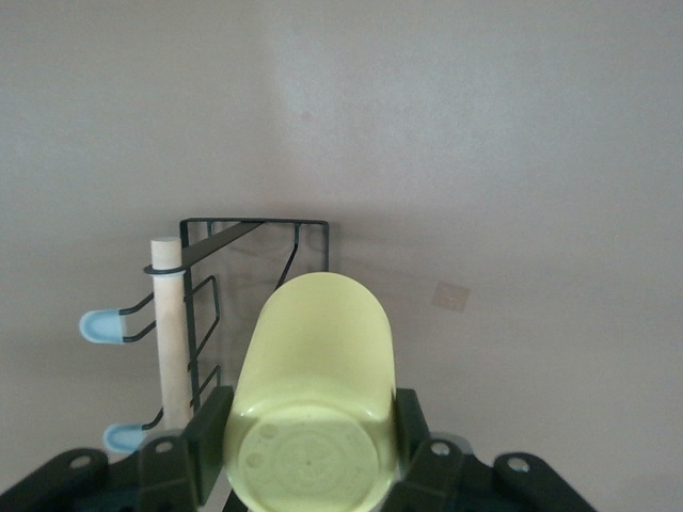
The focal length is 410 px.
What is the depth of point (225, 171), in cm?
36.0
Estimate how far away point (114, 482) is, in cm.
10.6
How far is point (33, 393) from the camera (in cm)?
41.9
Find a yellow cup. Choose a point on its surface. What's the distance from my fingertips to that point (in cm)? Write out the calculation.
Where the fingertips would meet: at (316, 408), depth ~ 16.4 cm
Yellow cup: at (310, 445), depth ~ 12.3 cm
Ahead = object depth - fingertip depth = 12.3 - 16.4 = -4.1 cm
Right of the fingertips ~ 0.1 cm
Down from the fingertips ~ -0.3 cm
Total distance = sqrt(ahead**2 + right**2 + down**2) = sqrt((-4.1)**2 + 0.1**2 + (-0.3)**2) = 4.1 cm
